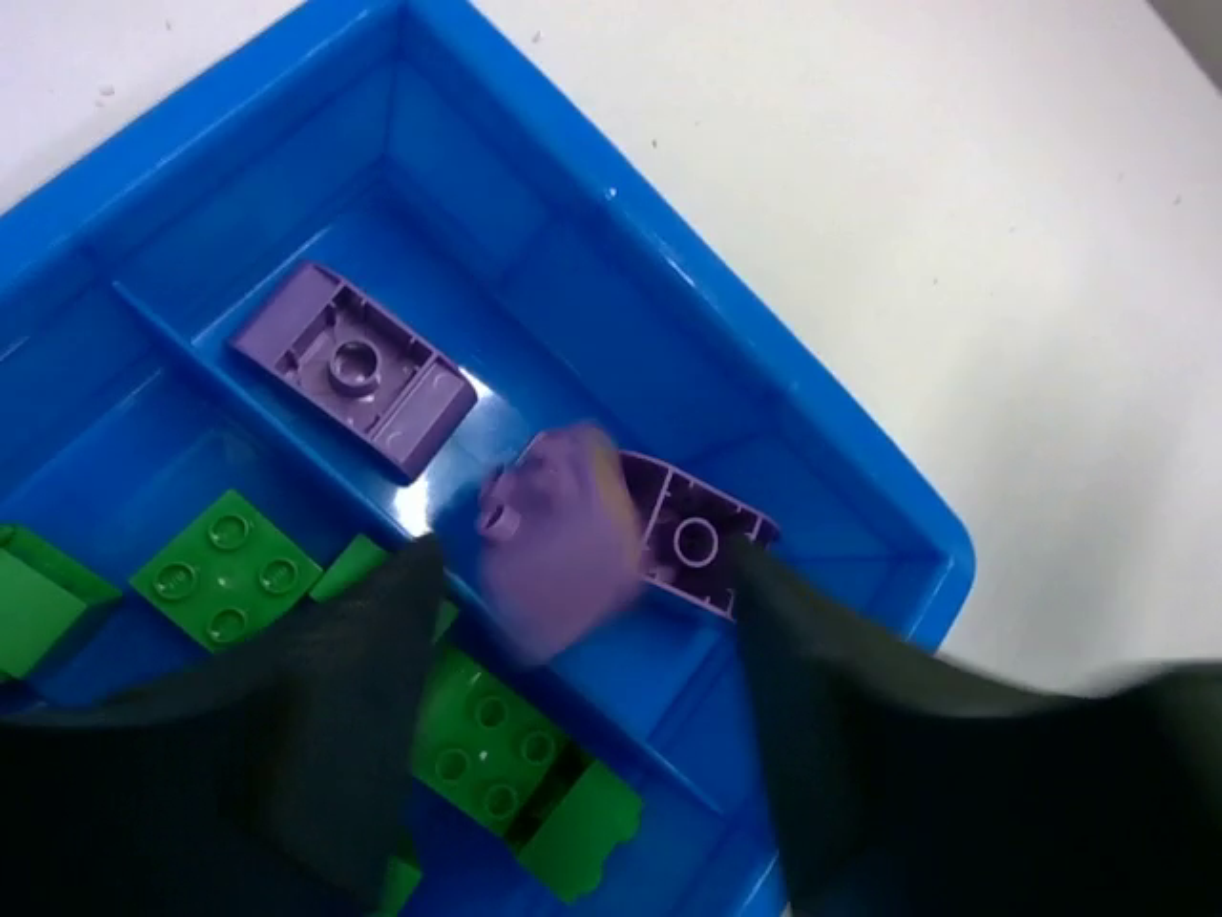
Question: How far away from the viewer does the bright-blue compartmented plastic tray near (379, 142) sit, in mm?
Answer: Approx. 198 millimeters

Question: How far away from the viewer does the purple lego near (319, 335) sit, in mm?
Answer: Approx. 200 millimeters

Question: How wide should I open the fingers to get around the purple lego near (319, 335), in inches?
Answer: Approx. 1.2 inches

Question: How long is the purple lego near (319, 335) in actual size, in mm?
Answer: Approx. 58 millimeters

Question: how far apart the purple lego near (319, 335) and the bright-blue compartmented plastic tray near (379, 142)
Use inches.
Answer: Approx. 2.1 inches

